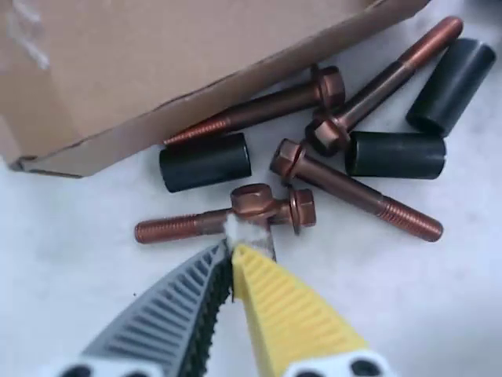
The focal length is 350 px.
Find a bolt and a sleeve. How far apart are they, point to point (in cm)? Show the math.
Bolt: at (251, 203), depth ≈ 14.3 cm
Sleeve: at (205, 161), depth ≈ 14.6 cm
Gap across the image ≈ 2.5 cm
Depth gap = 14.6 - 14.3 = 0.3 cm
Total distance = √(gap across the image² + depth gap²) = √(2.5² + 0.3²) = 2.5 cm
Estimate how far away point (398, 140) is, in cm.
14.4
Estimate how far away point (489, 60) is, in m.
0.144
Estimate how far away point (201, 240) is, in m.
0.162
